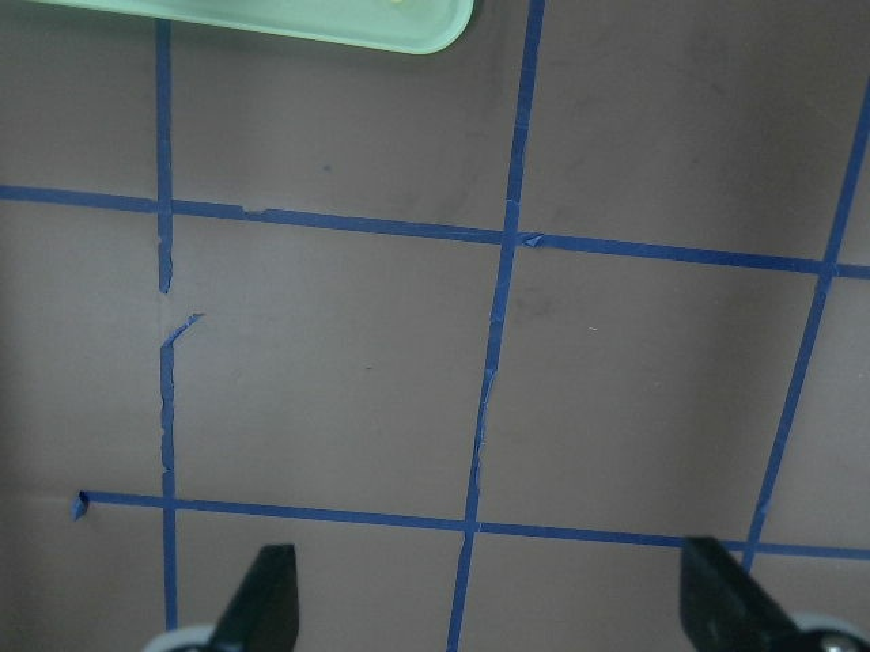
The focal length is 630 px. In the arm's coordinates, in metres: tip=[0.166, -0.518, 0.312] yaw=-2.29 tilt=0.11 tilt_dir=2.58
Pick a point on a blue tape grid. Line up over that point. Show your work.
Blue tape grid: at (165, 207)
Going straight down, the gripper lands at: (449, 316)
Offset right in the picture ≈ -0.196 m
Offset up in the picture ≈ 0.085 m
Picture right, in the arm's axes = (cos(yaw), sin(yaw)) = (cos(-2.29), sin(-2.29)) = (-0.659, -0.752)
Picture up, in the arm's axes = (-sin(yaw), cos(yaw)) = (0.752, -0.659)
Move = offset right * picture right + offset up * picture up = -0.196 * (-0.659, -0.752) + 0.085 * (0.752, -0.659) = (0.193, 0.091) m
Target = tip + move = (0.166, -0.518) + (0.193, 0.091) = (0.359, -0.427) m
Distance to move = sqrt(0.193^2 + 0.091^2) = 0.213 m
Lined up already (within 0.02 m)? 0.213 >= 0.02, so no
